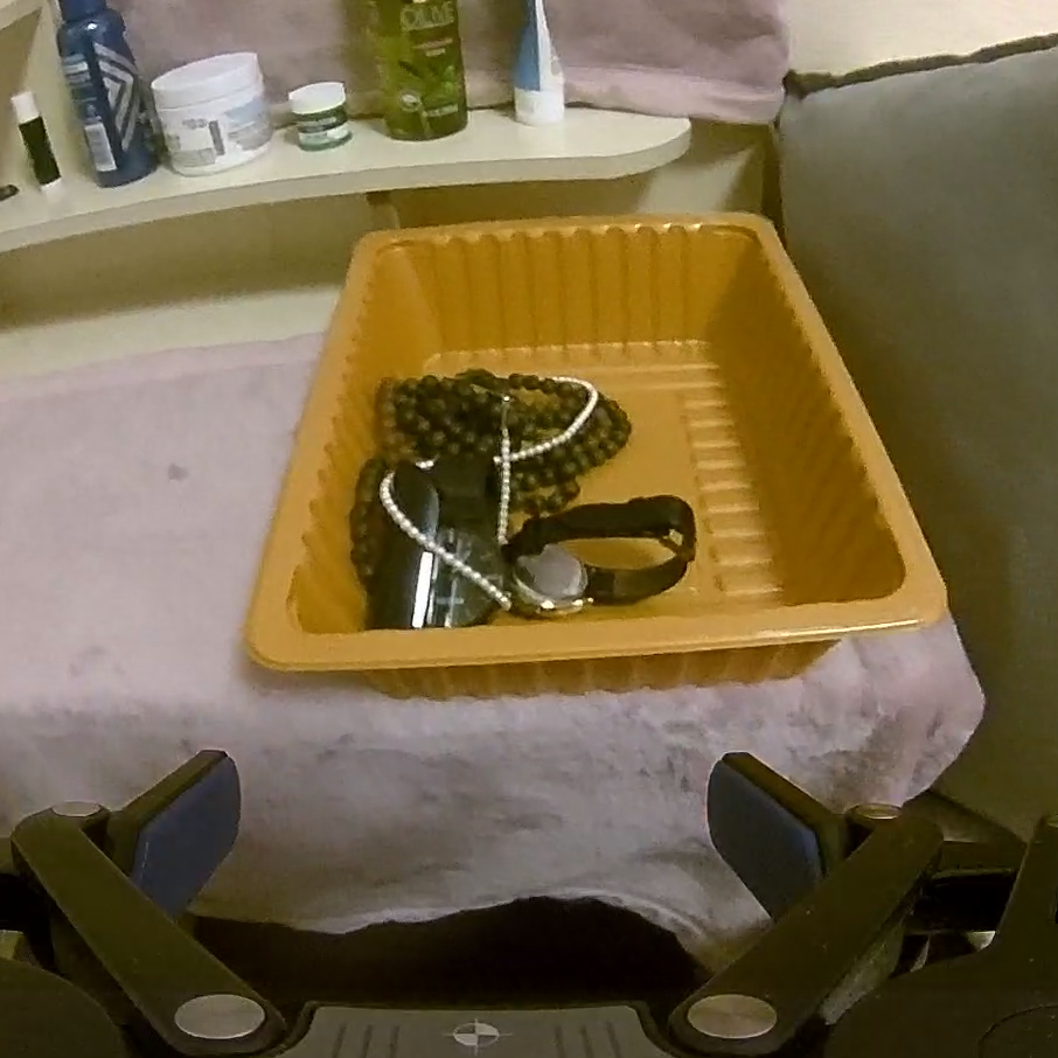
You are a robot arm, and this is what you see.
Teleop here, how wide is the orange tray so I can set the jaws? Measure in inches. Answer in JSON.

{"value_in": 8.3}

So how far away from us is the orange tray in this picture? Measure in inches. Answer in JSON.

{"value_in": 17.1}

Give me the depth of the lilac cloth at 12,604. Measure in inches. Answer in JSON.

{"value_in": 14.0}

